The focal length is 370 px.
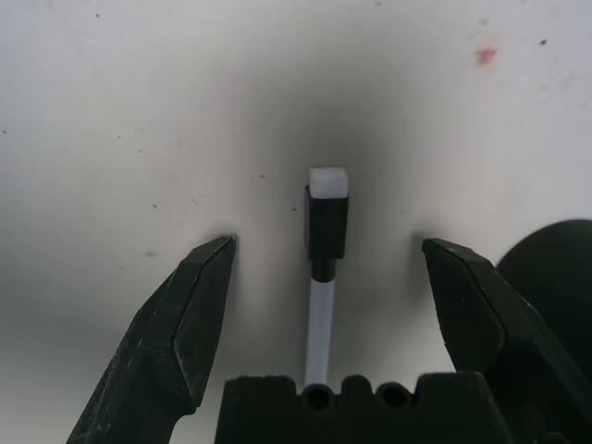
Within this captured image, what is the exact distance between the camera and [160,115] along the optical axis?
3.94 inches

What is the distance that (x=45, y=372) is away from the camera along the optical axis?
14.0cm

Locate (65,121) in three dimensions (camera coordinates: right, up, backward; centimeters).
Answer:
(-6.2, 2.7, -9.7)

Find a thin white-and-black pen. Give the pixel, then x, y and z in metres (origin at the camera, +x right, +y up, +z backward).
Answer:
(326, 250), at (0.011, -0.010, -0.118)

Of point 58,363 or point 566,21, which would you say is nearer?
point 566,21

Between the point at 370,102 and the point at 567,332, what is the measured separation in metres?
0.096

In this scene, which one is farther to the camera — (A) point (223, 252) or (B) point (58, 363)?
(B) point (58, 363)

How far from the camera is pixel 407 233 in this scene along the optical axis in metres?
0.132

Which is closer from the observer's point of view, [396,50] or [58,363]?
[396,50]

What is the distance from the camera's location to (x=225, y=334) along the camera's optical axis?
5.66 inches

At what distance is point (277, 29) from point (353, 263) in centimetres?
8.2

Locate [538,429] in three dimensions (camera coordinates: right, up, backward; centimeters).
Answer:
(4.7, -4.0, -7.0)

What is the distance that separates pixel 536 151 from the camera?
0.122m

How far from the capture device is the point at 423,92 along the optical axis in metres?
0.107

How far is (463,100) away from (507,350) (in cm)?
7.3

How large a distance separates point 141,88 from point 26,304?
0.087m

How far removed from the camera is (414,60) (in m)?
0.103

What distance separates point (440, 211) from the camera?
0.129 m
